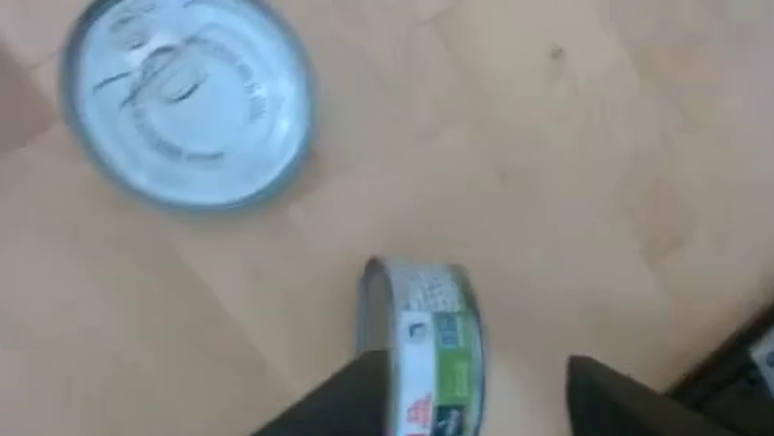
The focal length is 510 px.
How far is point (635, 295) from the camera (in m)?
0.282
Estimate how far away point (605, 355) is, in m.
0.282
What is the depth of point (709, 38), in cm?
27.4
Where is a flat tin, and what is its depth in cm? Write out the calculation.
Position in the image: (185, 99)
Edges: (62, 103), (312, 103)
Apparent span = 312 - 62 = 250 px
Physical span ≈ 8.6 cm
Distance from the camera = focal length * physical span / apparent span = 510 * 8.6 / 250 = 17.5 cm
